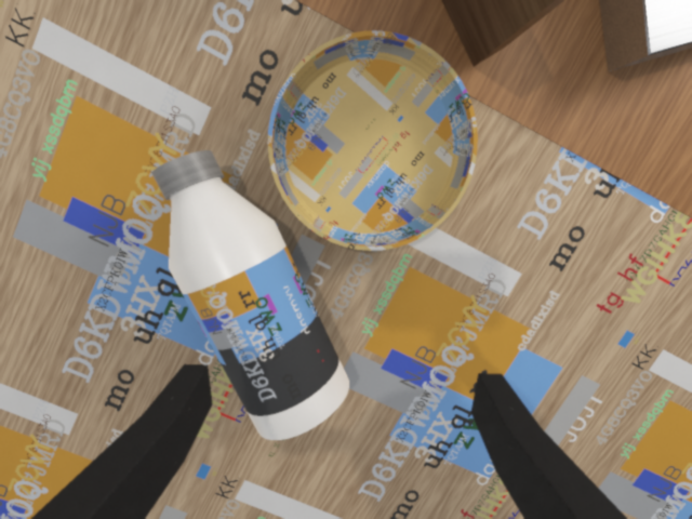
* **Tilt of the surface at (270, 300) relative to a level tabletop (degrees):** 33 deg
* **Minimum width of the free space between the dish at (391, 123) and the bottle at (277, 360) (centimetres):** 1.0 cm
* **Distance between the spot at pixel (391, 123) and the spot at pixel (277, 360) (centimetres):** 14.0 cm
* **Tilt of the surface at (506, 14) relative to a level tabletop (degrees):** 90 deg
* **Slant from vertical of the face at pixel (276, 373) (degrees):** 83 deg
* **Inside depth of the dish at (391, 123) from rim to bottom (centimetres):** 1.7 cm
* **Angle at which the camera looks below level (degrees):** 78 deg
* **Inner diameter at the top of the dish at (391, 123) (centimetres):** 10.5 cm
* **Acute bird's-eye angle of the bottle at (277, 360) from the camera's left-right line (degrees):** 67 deg
